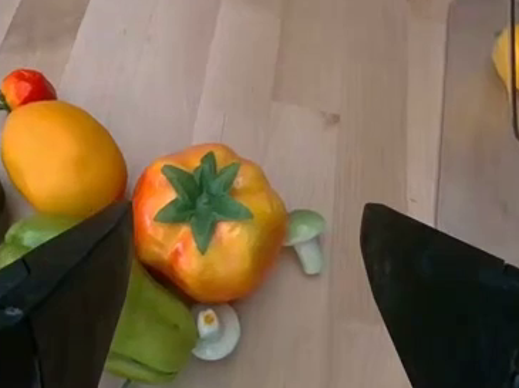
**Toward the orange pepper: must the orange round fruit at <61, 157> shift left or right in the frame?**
right

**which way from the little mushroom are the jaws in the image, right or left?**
left

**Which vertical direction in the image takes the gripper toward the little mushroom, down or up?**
down

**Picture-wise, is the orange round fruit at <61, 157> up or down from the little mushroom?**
up

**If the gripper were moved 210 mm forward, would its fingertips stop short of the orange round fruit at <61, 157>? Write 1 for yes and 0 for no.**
0

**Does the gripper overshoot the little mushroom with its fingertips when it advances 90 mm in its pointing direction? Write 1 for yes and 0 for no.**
0

